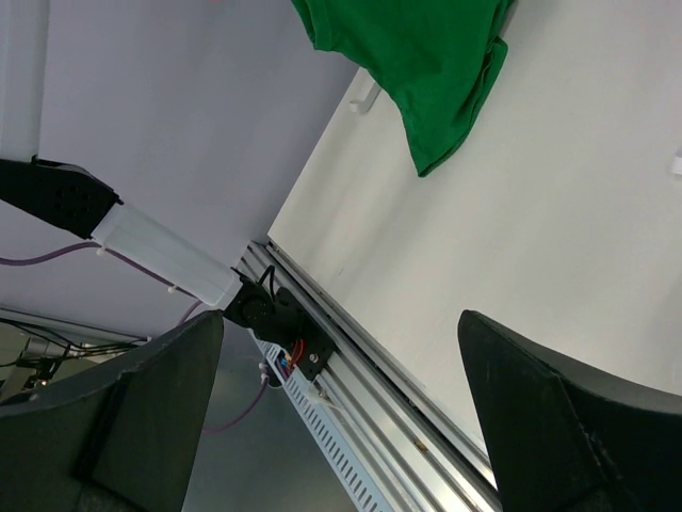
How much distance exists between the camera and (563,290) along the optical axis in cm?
40.4

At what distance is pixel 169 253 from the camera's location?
1.698ft

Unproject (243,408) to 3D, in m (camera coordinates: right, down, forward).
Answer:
(-0.179, 0.259, 0.733)

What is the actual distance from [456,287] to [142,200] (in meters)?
0.609

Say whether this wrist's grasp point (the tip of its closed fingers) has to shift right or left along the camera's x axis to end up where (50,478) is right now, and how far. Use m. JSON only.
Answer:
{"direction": "left", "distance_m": 0.043}

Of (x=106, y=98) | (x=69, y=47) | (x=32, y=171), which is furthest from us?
(x=106, y=98)

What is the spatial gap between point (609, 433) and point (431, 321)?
44.8 cm

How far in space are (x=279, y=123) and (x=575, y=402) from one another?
860 millimetres

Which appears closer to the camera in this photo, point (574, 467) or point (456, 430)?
point (574, 467)

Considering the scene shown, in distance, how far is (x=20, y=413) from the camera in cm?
5.7

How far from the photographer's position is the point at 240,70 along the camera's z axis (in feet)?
2.554

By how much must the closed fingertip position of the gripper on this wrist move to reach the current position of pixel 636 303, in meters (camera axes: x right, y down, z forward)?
(0.252, 0.017, 0.206)

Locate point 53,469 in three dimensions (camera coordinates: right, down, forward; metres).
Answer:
(-0.044, 0.032, 0.062)

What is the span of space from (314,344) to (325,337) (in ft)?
0.083

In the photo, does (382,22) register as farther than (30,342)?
No

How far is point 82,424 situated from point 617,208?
17.68 inches

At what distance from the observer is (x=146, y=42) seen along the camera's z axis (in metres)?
0.687

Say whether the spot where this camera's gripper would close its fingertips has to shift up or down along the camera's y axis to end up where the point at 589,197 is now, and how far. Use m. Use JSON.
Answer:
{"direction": "up", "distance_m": 0.082}

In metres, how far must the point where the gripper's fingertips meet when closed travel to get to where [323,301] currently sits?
0.539

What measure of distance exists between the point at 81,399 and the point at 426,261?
19.52 inches

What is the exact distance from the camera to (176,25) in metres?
0.698

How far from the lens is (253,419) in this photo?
705 mm

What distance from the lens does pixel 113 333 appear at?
85.1 cm

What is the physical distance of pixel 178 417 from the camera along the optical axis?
4.23 inches

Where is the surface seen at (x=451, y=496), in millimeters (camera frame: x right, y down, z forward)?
(107, 237, 417)

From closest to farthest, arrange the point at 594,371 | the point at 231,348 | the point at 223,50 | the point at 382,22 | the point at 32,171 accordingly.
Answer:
the point at 594,371
the point at 32,171
the point at 382,22
the point at 223,50
the point at 231,348

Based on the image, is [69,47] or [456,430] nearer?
[456,430]
